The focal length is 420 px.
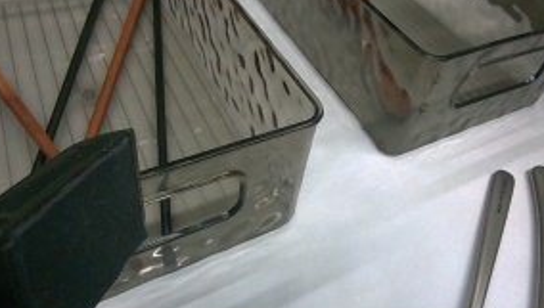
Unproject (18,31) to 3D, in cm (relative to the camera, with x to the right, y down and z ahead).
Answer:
(-17.3, -8.5, 29.5)

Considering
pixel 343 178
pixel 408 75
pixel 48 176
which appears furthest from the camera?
pixel 343 178

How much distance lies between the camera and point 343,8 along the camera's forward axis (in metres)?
0.244

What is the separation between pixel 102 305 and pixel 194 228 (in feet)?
0.168

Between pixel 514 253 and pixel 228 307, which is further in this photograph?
pixel 514 253

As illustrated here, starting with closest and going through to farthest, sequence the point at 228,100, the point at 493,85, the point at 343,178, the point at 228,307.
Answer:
the point at 228,307 < the point at 343,178 < the point at 228,100 < the point at 493,85

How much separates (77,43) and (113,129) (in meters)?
0.088

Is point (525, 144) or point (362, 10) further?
point (525, 144)

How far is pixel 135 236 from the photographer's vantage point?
0.087 meters

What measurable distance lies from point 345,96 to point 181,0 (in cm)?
13.4

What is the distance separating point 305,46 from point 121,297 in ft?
0.664

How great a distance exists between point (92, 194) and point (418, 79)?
0.581ft

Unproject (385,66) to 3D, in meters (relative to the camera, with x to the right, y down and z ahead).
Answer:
(0.064, -0.049, 0.225)

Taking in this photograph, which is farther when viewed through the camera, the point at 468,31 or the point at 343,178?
the point at 468,31

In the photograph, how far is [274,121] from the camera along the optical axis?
206 mm

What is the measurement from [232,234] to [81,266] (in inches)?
4.95

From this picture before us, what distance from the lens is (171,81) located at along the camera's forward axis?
276 millimetres

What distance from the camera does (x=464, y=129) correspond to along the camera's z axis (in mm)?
270

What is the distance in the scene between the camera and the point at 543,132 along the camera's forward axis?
0.916ft

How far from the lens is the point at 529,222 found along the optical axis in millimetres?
228

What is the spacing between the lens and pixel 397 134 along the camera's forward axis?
0.241 meters

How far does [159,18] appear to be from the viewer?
1.037 feet

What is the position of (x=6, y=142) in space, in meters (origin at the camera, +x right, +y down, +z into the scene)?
(-0.141, -0.007, 0.234)
